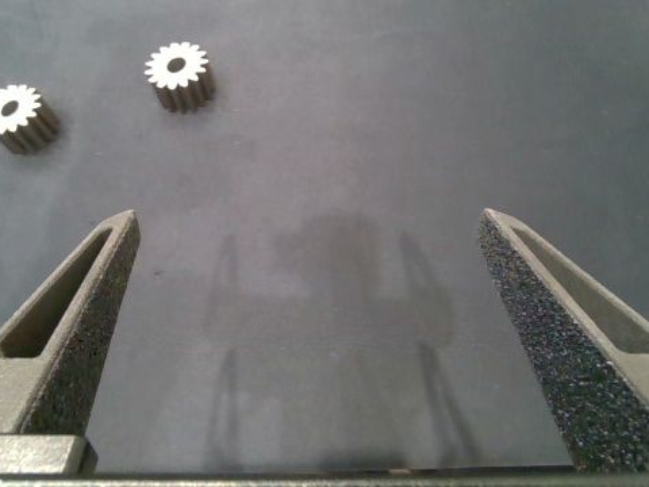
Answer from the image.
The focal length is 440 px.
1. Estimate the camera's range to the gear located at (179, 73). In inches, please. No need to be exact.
11 in
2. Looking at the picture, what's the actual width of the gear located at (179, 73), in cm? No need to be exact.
4 cm
